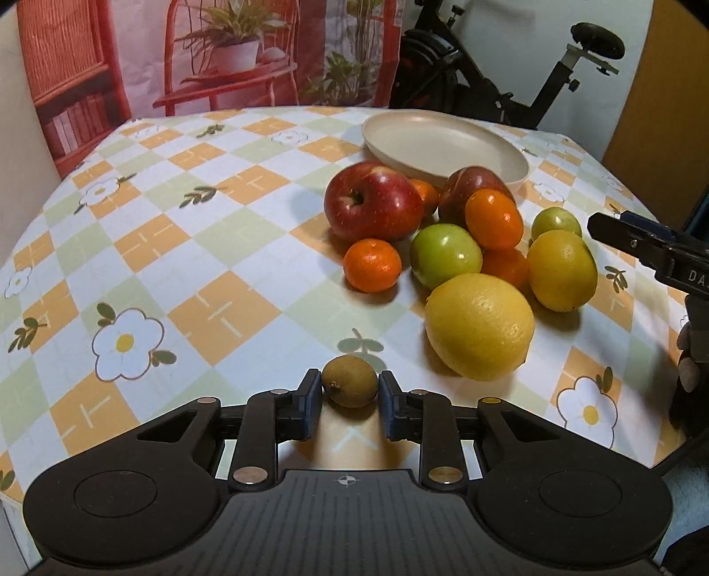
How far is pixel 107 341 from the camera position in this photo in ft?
0.585

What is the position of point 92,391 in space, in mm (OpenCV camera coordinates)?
(-159, 57, 156)

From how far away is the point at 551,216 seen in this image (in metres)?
0.234

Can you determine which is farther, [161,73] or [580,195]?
[161,73]

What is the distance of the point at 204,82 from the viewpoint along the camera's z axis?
0.663 meters

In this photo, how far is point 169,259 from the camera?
0.227m

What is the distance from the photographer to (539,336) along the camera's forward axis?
0.203 meters

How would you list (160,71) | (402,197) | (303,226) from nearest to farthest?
1. (402,197)
2. (303,226)
3. (160,71)

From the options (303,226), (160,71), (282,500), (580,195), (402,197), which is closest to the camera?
(282,500)

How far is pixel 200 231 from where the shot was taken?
0.817 feet

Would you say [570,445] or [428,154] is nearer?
[570,445]

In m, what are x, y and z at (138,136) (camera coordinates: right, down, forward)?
(-0.322, -0.251, 0.387)

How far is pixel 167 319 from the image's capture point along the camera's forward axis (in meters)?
0.195

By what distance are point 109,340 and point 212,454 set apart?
0.524 ft

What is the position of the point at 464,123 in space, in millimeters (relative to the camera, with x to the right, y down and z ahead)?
(159, -241, 389)

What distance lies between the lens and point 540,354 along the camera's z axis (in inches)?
7.63

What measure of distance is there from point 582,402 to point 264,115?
501mm

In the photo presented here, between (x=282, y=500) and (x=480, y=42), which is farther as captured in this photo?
(x=480, y=42)

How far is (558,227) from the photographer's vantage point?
230 mm

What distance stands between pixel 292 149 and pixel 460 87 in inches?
45.15

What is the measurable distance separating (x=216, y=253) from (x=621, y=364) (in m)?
0.326

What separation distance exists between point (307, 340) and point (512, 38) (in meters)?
1.583

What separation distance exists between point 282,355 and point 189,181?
0.226 m
